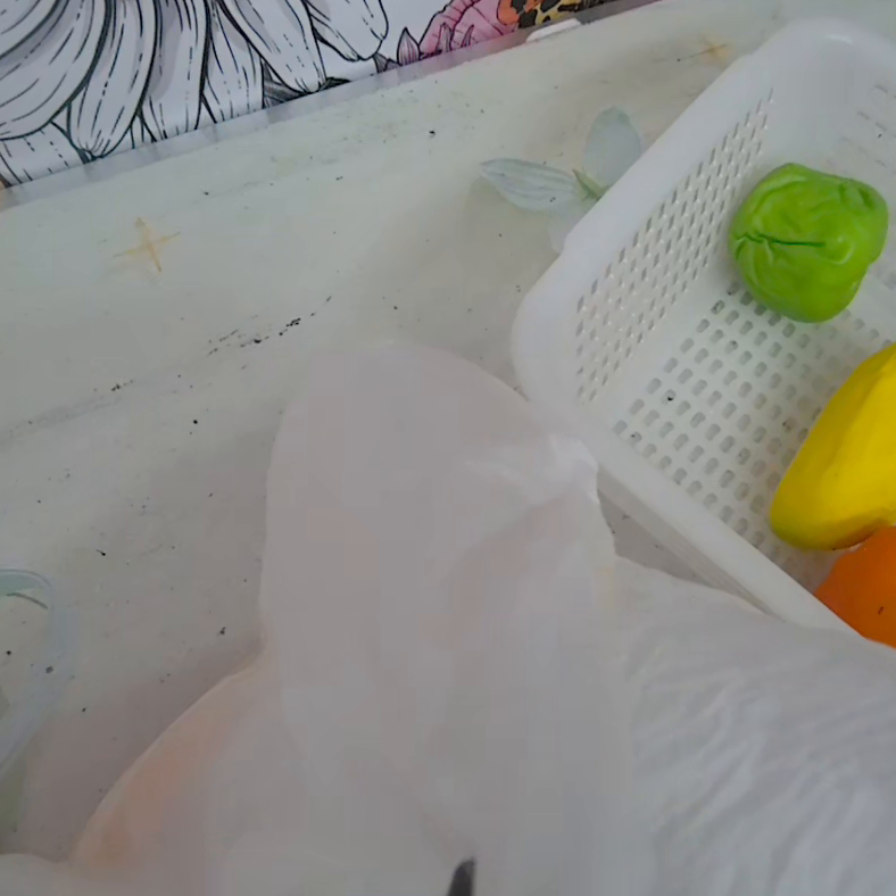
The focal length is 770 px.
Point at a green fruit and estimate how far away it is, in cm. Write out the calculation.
Pixel: (811, 227)
Edges: (743, 202), (866, 274)
Span in pixels = √((866 − 743)² + (274 − 202)²) = 143 px
Physical span ≈ 7.0 cm
Distance = focal length × physical span / span in pixels = 770 × 7.0 / 143 = 37.7 cm
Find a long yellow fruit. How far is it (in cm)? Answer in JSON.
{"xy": [879, 441], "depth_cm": 35.4}
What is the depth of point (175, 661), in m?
0.34
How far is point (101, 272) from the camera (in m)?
0.41
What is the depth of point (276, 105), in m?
0.48
